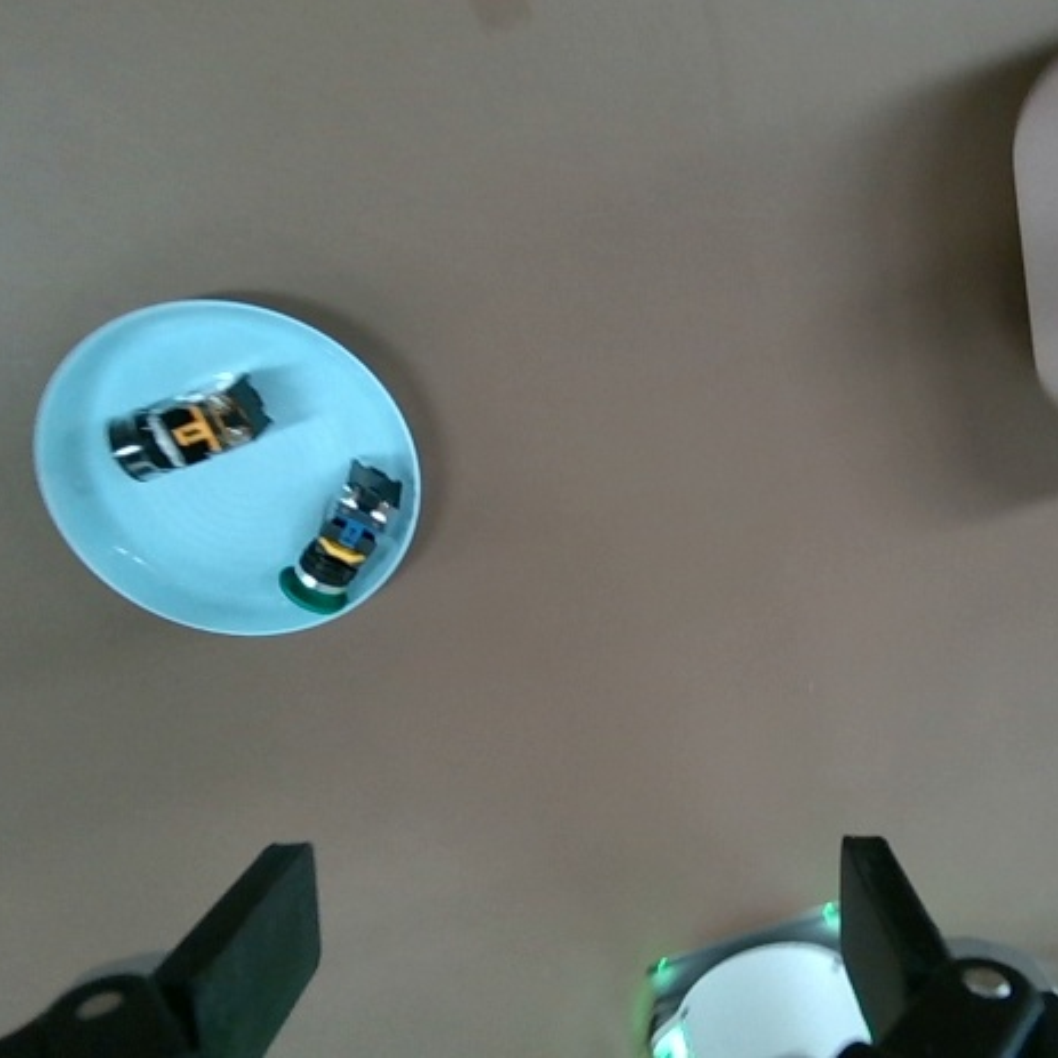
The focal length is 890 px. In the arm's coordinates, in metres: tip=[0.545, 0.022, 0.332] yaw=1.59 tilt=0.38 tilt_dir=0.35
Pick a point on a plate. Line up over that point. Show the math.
Plate: pixel (193, 542)
Going straight down, the gripper lands at: (534, 360)
Error right in the image: about -0.192 m
Error up in the image: about -0.089 m
Image right, in the arm's axes = (cos(yaw), sin(yaw)) = (cos(1.59), sin(1.59)) = (-0.019, 1.000)
Image up, in the arm's axes = (-sin(yaw), cos(yaw)) = (-1.000, -0.019)
Move = error right * image right + error up * image up = -0.192 * (-0.019, 1.000) + (-0.089) * (-1.000, -0.019) = (0.093, -0.190) m
New position = tip + move = (0.545, 0.022) + (0.093, -0.190) = (0.638, -0.168) m
Distance to move = sqrt(0.093^2 + (-0.190)^2) = 0.212 m
Lined up before the move (within 0.02 m)? 0.212 >= 0.02, so no
